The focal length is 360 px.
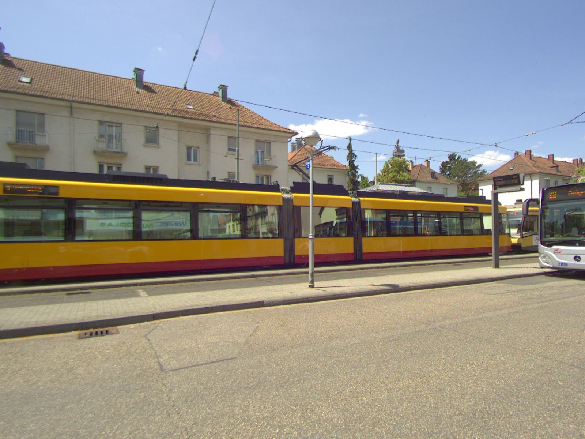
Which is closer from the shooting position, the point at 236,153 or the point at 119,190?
the point at 119,190

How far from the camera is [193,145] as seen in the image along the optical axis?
3036 centimetres

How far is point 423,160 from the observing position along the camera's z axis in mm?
76618

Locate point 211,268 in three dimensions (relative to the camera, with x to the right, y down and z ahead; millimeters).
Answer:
(-3154, 1848, 14208)

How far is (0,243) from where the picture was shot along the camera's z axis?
1004 centimetres

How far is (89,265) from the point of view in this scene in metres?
11.0

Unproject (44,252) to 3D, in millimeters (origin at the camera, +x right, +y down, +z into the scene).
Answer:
(-6999, 902, 10489)

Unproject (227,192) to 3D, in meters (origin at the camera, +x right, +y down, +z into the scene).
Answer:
(-2.33, -0.95, 13.19)

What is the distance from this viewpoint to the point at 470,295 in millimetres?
7718

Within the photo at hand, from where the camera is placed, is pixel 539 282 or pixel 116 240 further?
pixel 116 240

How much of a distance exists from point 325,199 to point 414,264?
4.49 meters

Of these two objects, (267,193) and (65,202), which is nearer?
(65,202)

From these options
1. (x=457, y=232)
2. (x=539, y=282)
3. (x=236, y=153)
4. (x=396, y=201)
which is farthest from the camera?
(x=236, y=153)

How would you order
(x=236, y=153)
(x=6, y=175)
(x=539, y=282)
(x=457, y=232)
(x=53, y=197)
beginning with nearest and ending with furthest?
(x=539, y=282) → (x=6, y=175) → (x=53, y=197) → (x=457, y=232) → (x=236, y=153)

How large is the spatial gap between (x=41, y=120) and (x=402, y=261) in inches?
980

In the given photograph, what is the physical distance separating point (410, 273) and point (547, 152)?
69.8 metres

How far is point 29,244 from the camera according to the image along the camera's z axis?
1035 cm

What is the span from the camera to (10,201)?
1225cm

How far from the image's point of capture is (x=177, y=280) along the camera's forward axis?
10.5 meters

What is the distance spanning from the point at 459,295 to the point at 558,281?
4325 millimetres

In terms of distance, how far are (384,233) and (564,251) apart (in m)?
7.15

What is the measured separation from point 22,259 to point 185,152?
68.3ft

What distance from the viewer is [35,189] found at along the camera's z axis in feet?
34.4
